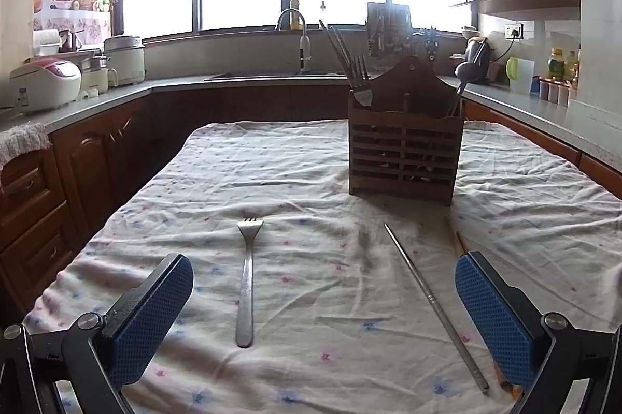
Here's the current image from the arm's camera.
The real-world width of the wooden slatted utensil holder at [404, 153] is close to 144 millimeters.
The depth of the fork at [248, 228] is 325 millimeters.
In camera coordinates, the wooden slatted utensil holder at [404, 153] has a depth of 395 millimeters.
